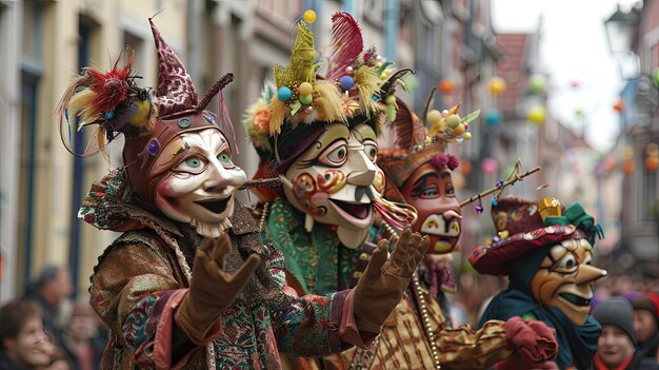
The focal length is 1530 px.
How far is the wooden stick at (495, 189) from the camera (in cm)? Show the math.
Opposite edges: (460, 207), (539, 166)
True size ≈ 40.8 cm
Size in the image = √((539 - 460)² + (207 - 166)²) = 89 px
Distance from the camera = focal length · true size / size in the image = 1530 · 40.8 / 89 = 701.4 cm
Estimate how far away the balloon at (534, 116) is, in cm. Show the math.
Opposite edges: (538, 104), (538, 125)
True size ≈ 25.3 cm
Size in the image = 125 - 104 = 21 px
Distance from the camera = focal length · true size / size in the image = 1530 · 25.3 / 21 = 1843.3 cm
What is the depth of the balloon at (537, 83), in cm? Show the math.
Opposite edges: (537, 73), (537, 93)
True size ≈ 26.3 cm
Size in the image = 93 - 73 = 20 px
Distance from the camera = focal length · true size / size in the image = 1530 · 26.3 / 20 = 2012.0 cm
